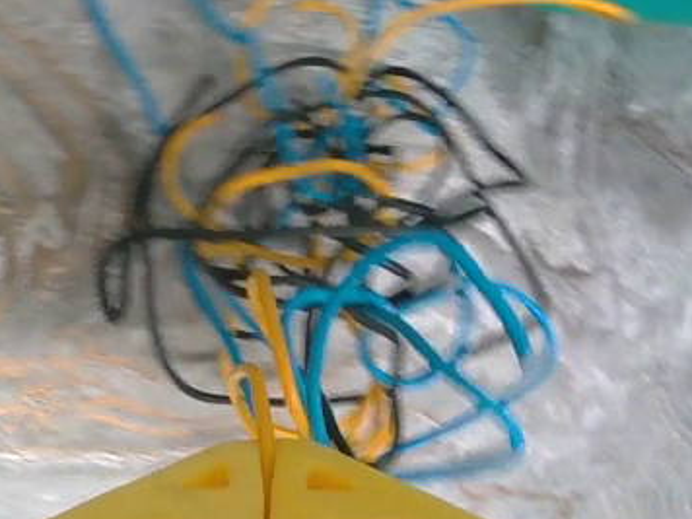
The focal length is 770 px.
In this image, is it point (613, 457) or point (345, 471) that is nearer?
point (345, 471)

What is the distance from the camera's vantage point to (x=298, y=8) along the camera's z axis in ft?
0.572

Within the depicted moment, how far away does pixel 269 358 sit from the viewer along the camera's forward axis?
17.7 centimetres

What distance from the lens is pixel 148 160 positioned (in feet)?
0.498

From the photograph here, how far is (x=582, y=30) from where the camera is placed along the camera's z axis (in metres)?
0.254

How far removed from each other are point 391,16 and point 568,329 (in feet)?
0.408

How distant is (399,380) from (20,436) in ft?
0.331

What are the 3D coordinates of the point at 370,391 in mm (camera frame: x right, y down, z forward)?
(6, 34, 201)

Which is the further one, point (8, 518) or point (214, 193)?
point (214, 193)

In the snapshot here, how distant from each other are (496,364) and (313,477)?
16.2cm

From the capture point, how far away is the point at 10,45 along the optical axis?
13.0 cm

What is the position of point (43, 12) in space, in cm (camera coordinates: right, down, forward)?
(-5.6, -4.6, 13.4)

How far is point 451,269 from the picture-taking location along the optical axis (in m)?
0.219

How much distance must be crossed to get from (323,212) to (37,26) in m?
0.075

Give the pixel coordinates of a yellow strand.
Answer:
(275,341)

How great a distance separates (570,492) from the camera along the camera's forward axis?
271mm

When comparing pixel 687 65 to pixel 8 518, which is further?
pixel 687 65

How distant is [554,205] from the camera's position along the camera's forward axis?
25.2cm
